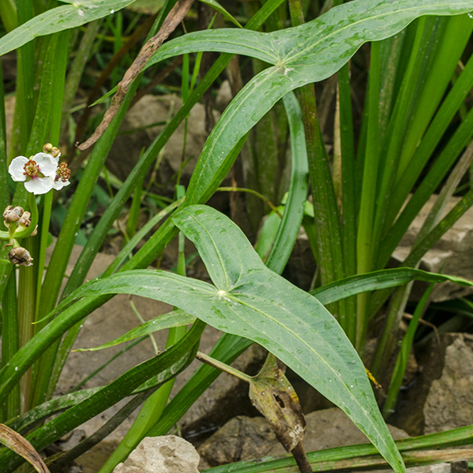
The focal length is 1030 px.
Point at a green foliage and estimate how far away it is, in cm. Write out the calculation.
Pixel: (262, 317)
Edges: (173, 220), (405, 471)
Size in pixels = sqrt((405 - 173)^2 + (471 - 220)^2) = 342 px
Physical size ≈ 13.7 cm
Distance = focal length * physical size / size in pixels = 1030 * 13.7 / 342 = 41.3 cm
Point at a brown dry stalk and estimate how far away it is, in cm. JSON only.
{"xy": [181, 13], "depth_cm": 49.3}
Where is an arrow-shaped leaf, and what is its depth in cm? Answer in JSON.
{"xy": [300, 59], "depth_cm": 47.9}
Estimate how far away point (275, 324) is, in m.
0.407
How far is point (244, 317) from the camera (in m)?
0.408
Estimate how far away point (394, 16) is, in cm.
47.0
